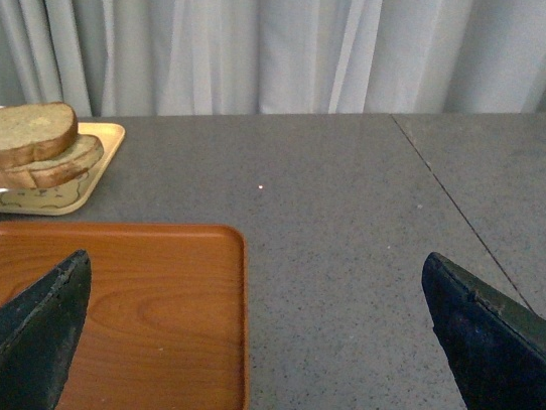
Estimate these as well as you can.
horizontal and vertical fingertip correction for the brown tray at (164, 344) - 0.059 metres left / 0.226 metres down
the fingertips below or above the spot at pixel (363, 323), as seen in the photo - above
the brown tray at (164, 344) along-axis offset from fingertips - 0.145 metres
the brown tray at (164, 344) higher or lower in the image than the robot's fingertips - lower
